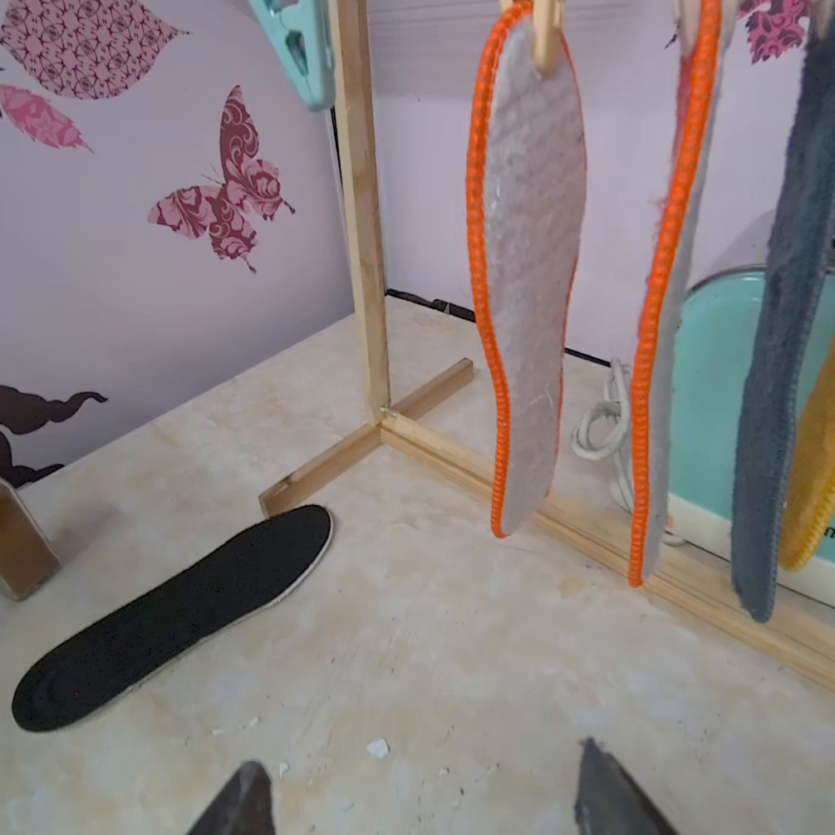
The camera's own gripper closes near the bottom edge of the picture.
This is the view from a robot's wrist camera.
> Say the move that gets the fingers lined up with the orange-edged insole at pixel (526, 292).
I'd say 1.4in right and 2.0in up.
> Tell me whether the jaws would still fall short of the orange-edged insole at pixel (526, 292) once pushed 2in along their axis. Reply YES or NO.
YES
